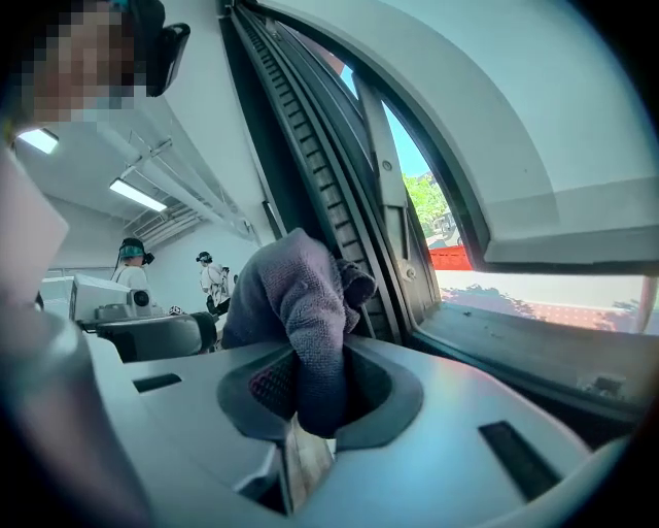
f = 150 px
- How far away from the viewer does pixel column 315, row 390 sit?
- ~8 centimeters
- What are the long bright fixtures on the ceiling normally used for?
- They are used to light the room.
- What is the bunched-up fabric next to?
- It is next to the window frame.
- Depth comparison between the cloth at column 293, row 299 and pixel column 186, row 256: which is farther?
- pixel column 186, row 256
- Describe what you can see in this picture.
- A bunched-up dark greyish-purple cloth is held at a gripper beside a window, with people wearing headgear in a white room behind it.
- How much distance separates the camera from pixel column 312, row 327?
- ~8 centimeters
